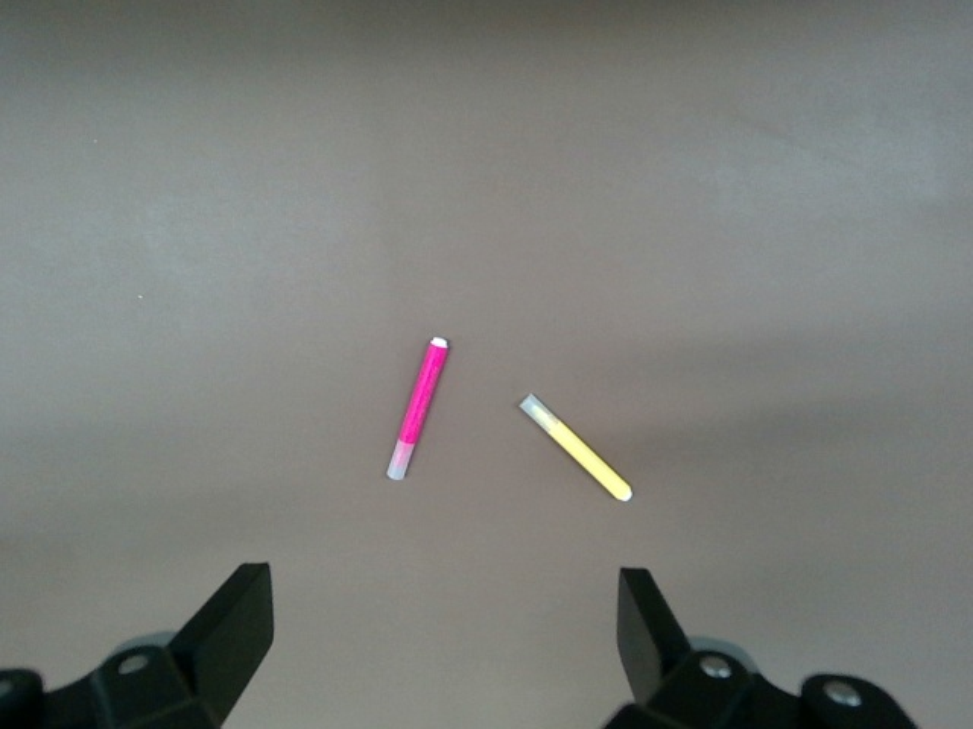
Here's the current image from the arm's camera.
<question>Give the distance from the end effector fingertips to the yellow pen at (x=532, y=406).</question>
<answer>36.6 cm</answer>
